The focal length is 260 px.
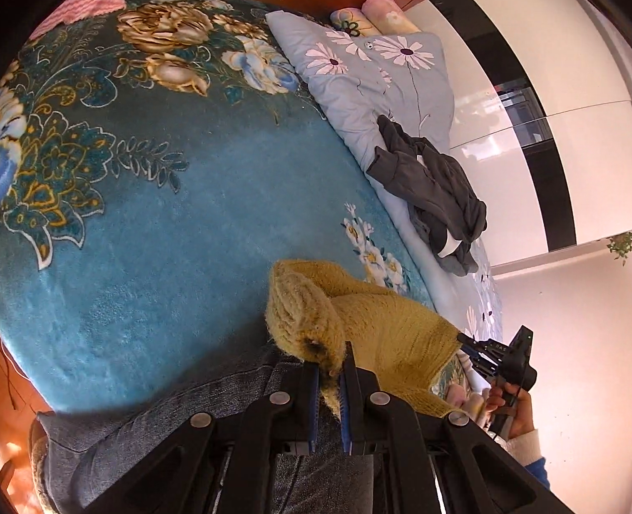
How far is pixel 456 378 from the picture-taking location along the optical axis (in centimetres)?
68.1

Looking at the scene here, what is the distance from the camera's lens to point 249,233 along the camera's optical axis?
31.3 cm

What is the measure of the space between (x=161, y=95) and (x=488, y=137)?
6.076 ft

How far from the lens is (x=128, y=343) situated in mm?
178

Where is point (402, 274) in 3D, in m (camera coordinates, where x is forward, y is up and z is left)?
(0.569, -0.038, -0.202)

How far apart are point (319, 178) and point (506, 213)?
71.44 inches

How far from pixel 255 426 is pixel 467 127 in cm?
192.2

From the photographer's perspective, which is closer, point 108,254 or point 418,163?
point 108,254

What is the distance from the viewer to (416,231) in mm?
582

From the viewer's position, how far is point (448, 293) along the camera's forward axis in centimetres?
65.4

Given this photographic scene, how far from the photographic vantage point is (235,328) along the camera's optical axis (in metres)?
0.264

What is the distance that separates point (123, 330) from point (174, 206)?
0.459ft

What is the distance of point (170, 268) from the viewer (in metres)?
0.229

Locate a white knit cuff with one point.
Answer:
(525, 443)

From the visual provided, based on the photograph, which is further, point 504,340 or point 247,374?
point 504,340

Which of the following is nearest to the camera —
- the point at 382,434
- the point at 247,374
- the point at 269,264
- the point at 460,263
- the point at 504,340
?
the point at 382,434

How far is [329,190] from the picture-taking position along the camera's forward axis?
0.460 meters

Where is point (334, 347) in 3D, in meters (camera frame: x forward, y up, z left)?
(0.101, -0.037, -0.007)
